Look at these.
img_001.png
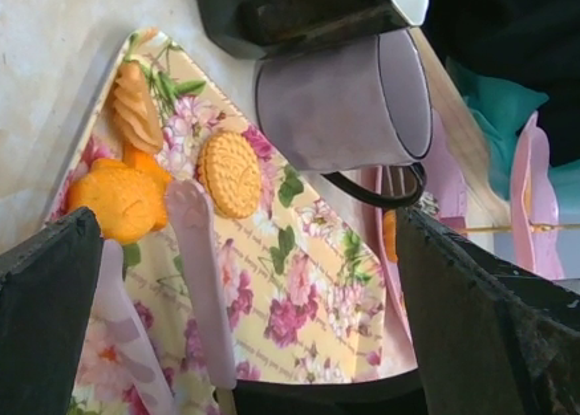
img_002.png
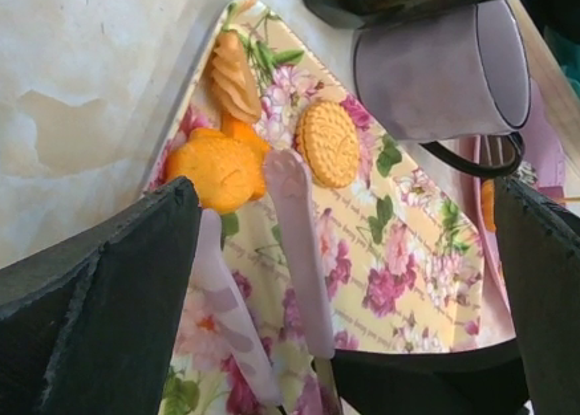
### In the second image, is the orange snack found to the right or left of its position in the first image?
Right.

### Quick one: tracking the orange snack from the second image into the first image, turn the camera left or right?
Left.

